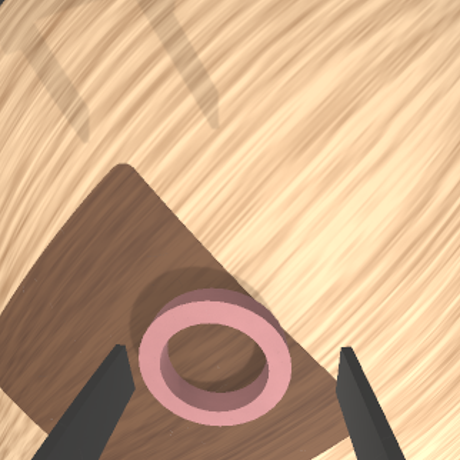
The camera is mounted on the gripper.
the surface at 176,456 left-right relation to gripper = left
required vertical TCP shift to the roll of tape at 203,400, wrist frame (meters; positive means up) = -0.106
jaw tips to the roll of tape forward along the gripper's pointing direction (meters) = 0.104
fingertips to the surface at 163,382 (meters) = 0.137
